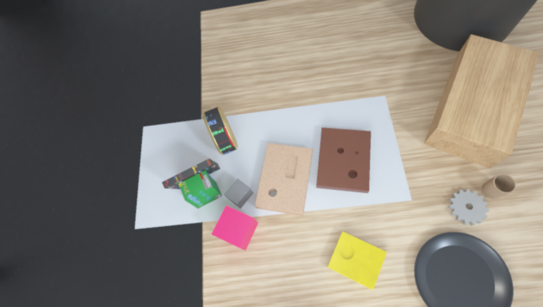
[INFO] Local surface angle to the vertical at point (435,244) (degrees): 64
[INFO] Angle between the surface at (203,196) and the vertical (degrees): 0
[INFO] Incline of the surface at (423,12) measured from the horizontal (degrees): 89
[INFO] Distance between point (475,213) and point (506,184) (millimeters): 69
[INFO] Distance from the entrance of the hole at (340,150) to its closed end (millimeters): 10
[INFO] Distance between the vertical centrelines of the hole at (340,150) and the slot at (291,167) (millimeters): 92
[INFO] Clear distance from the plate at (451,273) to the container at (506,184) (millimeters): 74
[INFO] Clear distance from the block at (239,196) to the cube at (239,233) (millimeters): 10
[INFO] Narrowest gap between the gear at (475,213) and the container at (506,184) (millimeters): 8
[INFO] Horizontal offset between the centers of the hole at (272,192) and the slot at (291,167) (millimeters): 57
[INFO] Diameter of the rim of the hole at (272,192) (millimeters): 15
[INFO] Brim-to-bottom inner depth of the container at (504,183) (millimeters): 36
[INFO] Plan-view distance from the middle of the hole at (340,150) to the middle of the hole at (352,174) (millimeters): 48
